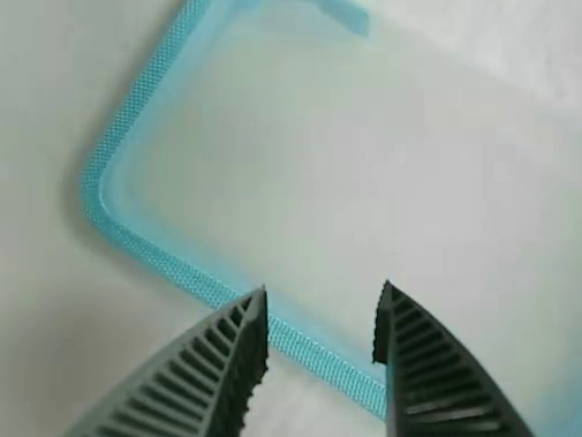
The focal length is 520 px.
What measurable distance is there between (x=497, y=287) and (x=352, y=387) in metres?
0.068

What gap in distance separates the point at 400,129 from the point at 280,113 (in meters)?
0.050

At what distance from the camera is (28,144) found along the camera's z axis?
0.227 metres

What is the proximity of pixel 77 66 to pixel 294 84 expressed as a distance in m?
0.096

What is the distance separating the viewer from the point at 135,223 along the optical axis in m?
0.219

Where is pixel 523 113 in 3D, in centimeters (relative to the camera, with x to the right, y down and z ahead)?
(9.3, -4.2, 20.7)

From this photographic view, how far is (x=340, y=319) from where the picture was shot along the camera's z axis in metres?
0.207

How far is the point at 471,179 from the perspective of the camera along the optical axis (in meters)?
0.206

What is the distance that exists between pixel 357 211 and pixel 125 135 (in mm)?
104

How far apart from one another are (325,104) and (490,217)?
0.263 feet

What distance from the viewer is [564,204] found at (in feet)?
0.664

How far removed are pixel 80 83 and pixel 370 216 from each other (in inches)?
5.44

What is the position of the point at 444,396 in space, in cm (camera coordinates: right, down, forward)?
(2.6, 3.1, 9.1)

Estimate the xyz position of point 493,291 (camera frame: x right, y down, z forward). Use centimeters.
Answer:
(7.8, 2.8, 20.2)

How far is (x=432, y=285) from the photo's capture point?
205mm

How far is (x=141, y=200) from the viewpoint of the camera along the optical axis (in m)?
0.219

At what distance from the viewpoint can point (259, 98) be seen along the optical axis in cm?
21.8

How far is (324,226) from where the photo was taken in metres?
0.210
